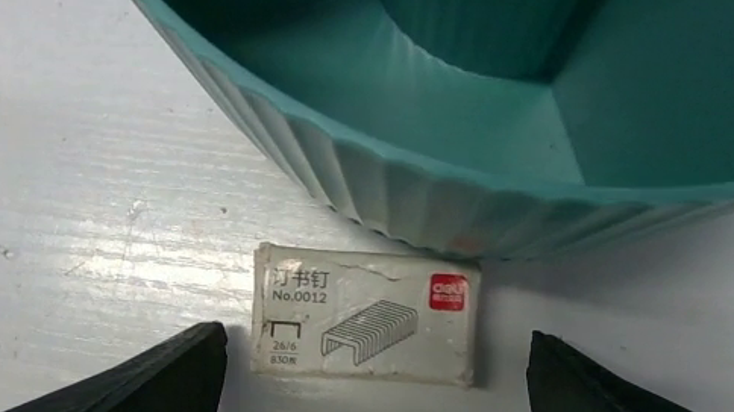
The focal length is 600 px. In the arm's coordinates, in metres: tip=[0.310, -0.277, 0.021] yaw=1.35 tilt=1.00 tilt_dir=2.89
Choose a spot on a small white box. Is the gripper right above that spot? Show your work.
Small white box: pixel (337, 314)
Where the gripper would land: (371, 344)
Error right in the picture ≈ -0.009 m
Error up in the picture ≈ 0.007 m
Picture right, in the arm's axes = (cos(yaw), sin(yaw)) = (cos(1.35), sin(1.35)) = (0.219, 0.976)
Picture up, in the arm's axes = (-sin(yaw), cos(yaw)) = (-0.976, 0.219)
Move = error right * picture right + error up * picture up = -0.009 * (0.219, 0.976) + 0.007 * (-0.976, 0.219) = (-0.009, -0.007) m
Target = tip + move = (0.310, -0.277) + (-0.009, -0.007) = (0.301, -0.284) m
Distance to move = sqrt((-0.009)^2 + (-0.007)^2) = 0.011 m
Lined up (within 0.02 m)? 0.011 < 0.02, so yes
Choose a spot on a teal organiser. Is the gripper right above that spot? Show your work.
Teal organiser: pixel (489, 82)
Where the gripper would land: (371, 344)
Error right in the picture ≈ 0.026 m
Error up in the picture ≈ 0.059 m
Picture right, in the arm's axes = (cos(yaw), sin(yaw)) = (cos(1.35), sin(1.35)) = (0.219, 0.976)
Picture up, in the arm's axes = (-sin(yaw), cos(yaw)) = (-0.976, 0.219)
Move = error right * picture right + error up * picture up = 0.026 * (0.219, 0.976) + 0.059 * (-0.976, 0.219) = (-0.052, 0.038) m
Target = tip + move = (0.310, -0.277) + (-0.052, 0.038) = (0.258, -0.239) m
Distance to move = sqrt((-0.052)^2 + 0.038^2) = 0.064 m
Lined up (within 0.02 m)? 0.064 >= 0.02, so no
